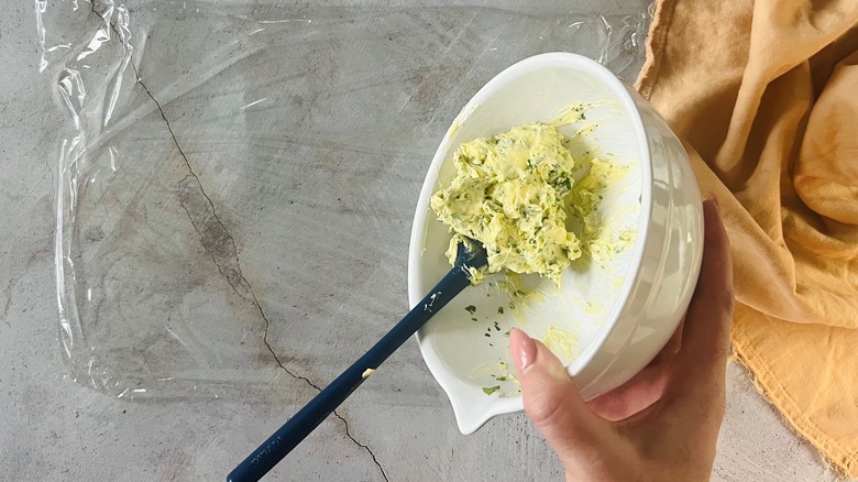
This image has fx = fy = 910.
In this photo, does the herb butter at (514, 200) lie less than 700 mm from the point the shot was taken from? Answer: yes
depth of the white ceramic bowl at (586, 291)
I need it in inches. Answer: 16.6
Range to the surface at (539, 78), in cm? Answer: 41.6
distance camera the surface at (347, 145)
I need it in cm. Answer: 54.6
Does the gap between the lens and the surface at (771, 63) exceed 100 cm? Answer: no
